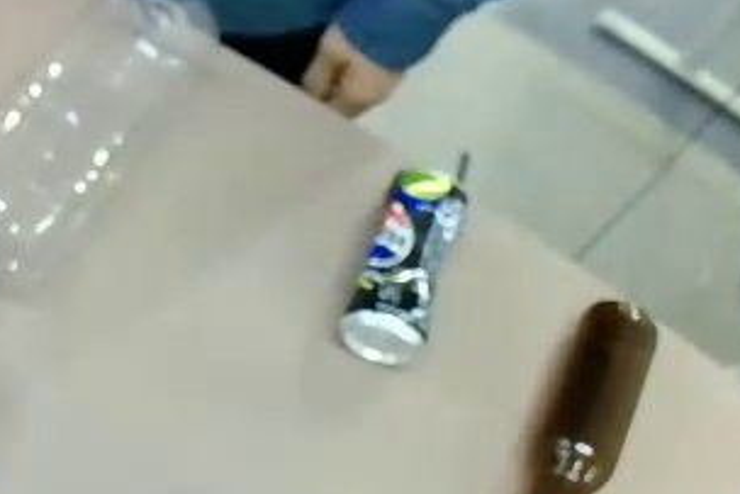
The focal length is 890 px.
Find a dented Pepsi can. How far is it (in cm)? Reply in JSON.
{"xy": [383, 327], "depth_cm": 49.1}
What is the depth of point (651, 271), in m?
1.710
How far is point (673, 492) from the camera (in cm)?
54.6
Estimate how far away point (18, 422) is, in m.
0.474
